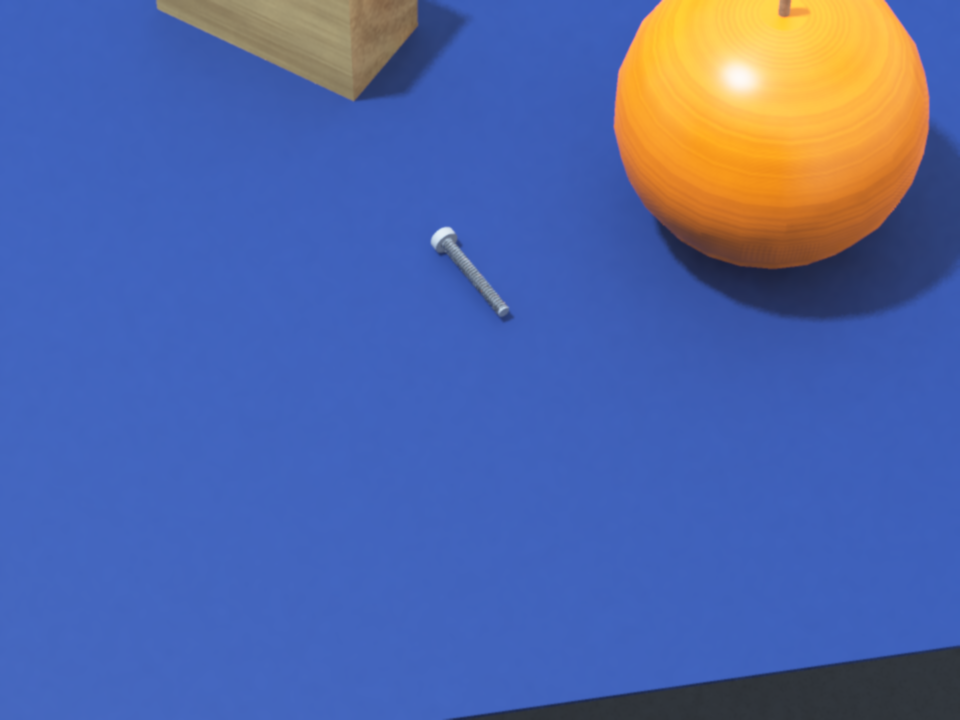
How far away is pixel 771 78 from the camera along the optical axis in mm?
584

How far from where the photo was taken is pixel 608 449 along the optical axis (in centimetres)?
60.2

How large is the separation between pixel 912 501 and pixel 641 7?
150 millimetres

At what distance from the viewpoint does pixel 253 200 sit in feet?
2.104

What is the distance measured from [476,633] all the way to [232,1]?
170mm

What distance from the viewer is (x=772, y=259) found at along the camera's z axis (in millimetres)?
606

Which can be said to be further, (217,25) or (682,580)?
(217,25)

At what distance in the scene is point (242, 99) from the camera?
659 mm

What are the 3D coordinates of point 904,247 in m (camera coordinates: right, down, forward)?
(0.095, -0.025, 0.634)

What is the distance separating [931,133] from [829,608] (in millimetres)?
131

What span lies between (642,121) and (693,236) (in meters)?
0.028

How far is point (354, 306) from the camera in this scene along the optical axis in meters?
0.624

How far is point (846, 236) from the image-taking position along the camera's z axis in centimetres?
60.3

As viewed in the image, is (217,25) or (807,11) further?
(217,25)

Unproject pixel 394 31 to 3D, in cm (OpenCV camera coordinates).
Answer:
(-2.0, -7.6, 66.2)

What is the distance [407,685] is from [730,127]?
132mm

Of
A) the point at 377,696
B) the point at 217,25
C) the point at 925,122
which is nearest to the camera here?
the point at 377,696

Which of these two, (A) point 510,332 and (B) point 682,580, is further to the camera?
(A) point 510,332

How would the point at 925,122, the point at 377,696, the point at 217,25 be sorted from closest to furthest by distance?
the point at 377,696 < the point at 925,122 < the point at 217,25

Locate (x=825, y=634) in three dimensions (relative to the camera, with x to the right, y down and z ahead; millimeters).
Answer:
(70, 55, 575)

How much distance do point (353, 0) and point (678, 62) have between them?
0.083m

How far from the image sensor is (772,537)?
0.589m

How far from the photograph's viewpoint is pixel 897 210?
640mm
